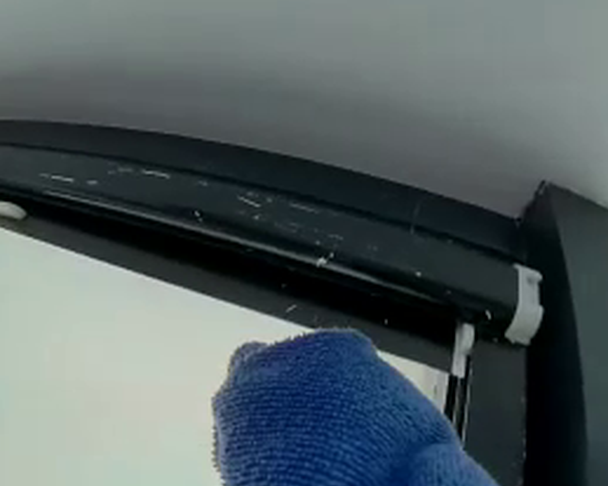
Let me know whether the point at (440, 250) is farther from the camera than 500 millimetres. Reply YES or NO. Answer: NO
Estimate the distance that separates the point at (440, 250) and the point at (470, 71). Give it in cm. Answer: 12.9 centimetres
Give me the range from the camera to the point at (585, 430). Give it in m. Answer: 0.116 metres
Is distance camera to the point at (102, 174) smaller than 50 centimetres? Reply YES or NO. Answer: YES
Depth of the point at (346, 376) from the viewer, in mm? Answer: 81 millimetres
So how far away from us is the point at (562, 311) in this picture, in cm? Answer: 17.3 centimetres
